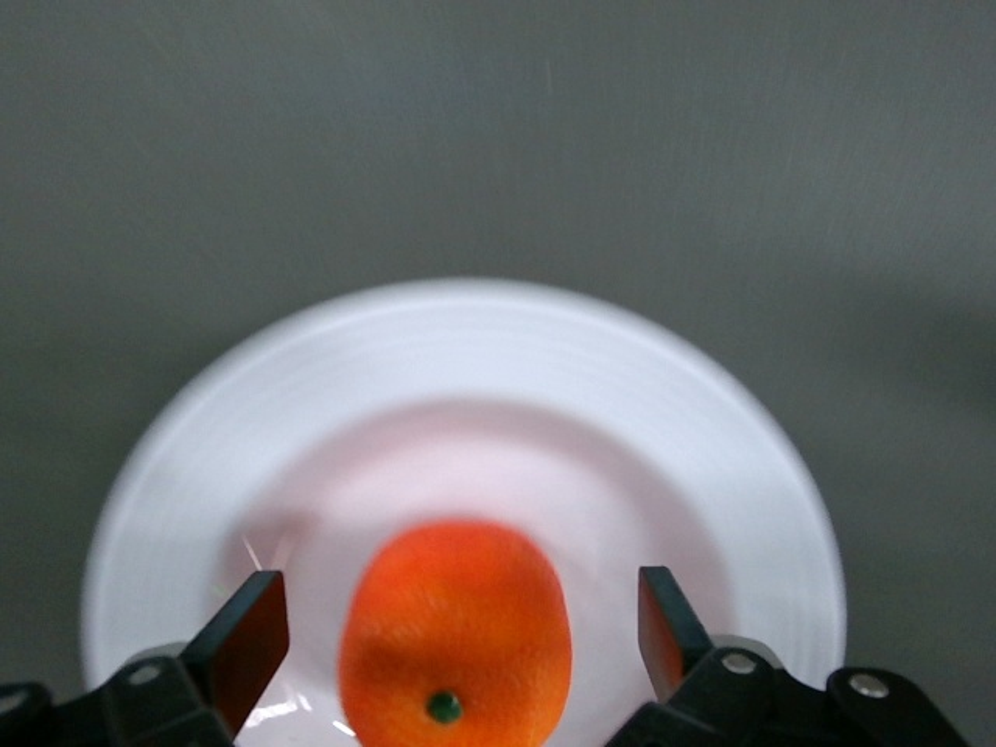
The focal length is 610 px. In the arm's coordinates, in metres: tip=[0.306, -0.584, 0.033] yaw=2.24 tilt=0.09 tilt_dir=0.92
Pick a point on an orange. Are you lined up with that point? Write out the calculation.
Orange: pixel (455, 652)
Spot straight below the gripper: (464, 608)
Offset right in the picture ≈ -0.001 m
Offset up in the picture ≈ 0.000 m
Picture right, in the arm's axes = (cos(yaw), sin(yaw)) = (cos(2.24), sin(2.24)) = (-0.620, 0.784)
Picture up, in the arm's axes = (-sin(yaw), cos(yaw)) = (-0.784, -0.620)
Move = offset right × picture right + offset up × picture up = -0.001 × (-0.620, 0.784) + 0.000 × (-0.784, -0.620) = (0.001, -0.001) m
Target = tip + move = (0.306, -0.584) + (0.001, -0.001) = (0.307, -0.585) m
Distance to move = √(0.001² + (-0.001)²) = 0.001 m
Lined up (within 0.02 m)? 0.001 < 0.02, so yes
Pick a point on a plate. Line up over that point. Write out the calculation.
Plate: pixel (534, 408)
Spot straight below the gripper: (464, 608)
Offset right in the picture ≈ 0.020 m
Offset up in the picture ≈ 0.050 m
Picture right, in the arm's axes = (cos(yaw), sin(yaw)) = (cos(2.24), sin(2.24)) = (-0.620, 0.784)
Picture up, in the arm's axes = (-sin(yaw), cos(yaw)) = (-0.784, -0.620)
Move = offset right × picture right + offset up × picture up = 0.020 × (-0.620, 0.784) + 0.050 × (-0.784, -0.620) = (-0.052, -0.015) m
Target = tip + move = (0.306, -0.584) + (-0.052, -0.015) = (0.254, -0.599) m
Distance to move = √((-0.052)² + (-0.015)²) = 0.054 m
Lined up to begin with (within 0.02 m)? 0.054 ≥ 0.02, so no
